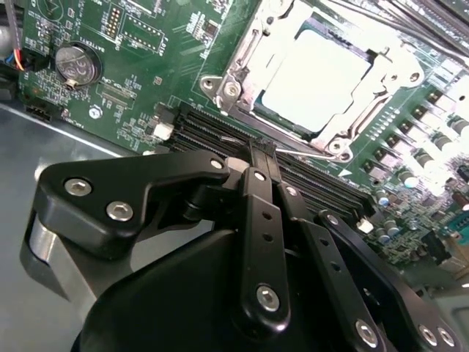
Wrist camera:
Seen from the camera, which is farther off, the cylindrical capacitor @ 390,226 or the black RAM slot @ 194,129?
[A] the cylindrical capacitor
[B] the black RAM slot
A
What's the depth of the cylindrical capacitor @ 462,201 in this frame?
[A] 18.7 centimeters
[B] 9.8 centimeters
A
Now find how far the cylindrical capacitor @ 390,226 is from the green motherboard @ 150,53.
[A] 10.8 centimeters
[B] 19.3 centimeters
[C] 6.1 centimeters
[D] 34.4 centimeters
B
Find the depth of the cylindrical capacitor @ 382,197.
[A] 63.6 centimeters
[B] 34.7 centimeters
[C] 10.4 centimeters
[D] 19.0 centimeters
D
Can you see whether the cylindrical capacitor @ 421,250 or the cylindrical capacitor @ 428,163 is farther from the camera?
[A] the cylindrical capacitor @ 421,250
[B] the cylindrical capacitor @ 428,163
A
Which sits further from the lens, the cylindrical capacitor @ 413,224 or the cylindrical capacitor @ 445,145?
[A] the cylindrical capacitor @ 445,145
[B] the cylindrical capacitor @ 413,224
B
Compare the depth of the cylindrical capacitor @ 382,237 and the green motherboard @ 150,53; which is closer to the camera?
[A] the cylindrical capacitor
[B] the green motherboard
B
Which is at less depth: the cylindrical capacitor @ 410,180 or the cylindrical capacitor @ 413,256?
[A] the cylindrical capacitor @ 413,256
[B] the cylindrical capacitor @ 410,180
B
